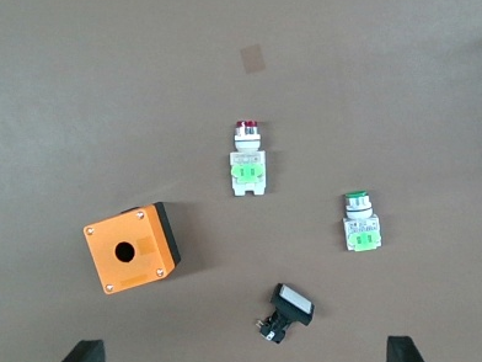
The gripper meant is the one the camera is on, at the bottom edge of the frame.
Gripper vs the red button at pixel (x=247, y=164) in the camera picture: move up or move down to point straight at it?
up
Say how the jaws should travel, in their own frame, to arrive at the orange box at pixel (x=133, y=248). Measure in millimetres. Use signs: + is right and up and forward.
[-146, -52, 339]
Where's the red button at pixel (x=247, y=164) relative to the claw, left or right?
left
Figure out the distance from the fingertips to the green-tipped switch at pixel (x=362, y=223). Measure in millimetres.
373
